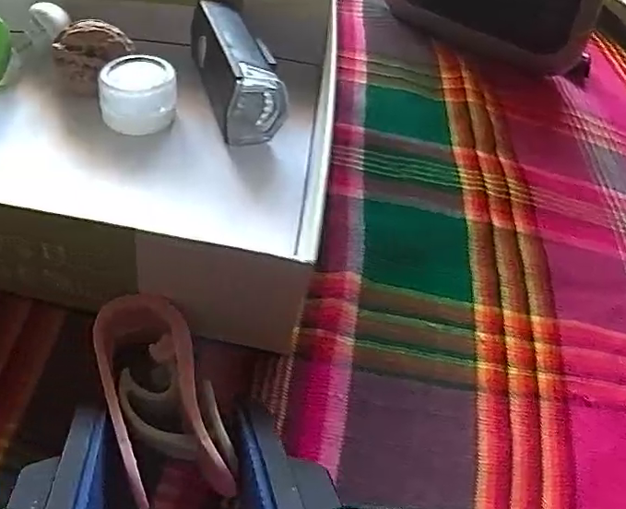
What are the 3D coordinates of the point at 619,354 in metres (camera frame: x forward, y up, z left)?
(0.164, -0.030, -0.102)

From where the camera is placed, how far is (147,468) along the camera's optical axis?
116 mm

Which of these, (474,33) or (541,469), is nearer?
(541,469)

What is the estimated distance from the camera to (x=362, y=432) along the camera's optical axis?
13.2 cm

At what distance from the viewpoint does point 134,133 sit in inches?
7.26

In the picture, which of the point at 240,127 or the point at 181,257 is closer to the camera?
the point at 181,257

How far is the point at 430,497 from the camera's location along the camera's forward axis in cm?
12.4

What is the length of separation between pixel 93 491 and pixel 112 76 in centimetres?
14.2

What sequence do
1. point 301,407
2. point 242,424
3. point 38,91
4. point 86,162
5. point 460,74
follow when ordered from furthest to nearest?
point 460,74 → point 38,91 → point 86,162 → point 301,407 → point 242,424

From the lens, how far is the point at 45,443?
113mm

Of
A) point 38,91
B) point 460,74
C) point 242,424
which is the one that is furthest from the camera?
point 460,74

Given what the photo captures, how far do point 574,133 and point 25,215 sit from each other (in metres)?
0.239

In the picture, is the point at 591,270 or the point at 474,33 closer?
the point at 591,270

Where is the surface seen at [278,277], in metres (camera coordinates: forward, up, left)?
(0.119, -0.005, 0.007)

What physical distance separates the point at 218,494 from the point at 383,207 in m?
0.106

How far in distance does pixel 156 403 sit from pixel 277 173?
0.093m

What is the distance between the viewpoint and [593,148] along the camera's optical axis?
0.796 feet

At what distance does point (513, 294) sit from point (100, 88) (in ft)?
0.497

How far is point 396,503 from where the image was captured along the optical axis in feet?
0.401

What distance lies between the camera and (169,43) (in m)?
0.229

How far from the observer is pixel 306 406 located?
13.4 centimetres

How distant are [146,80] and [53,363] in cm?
10.1

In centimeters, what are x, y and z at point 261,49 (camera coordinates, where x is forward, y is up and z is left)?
(19.4, 7.3, 1.6)
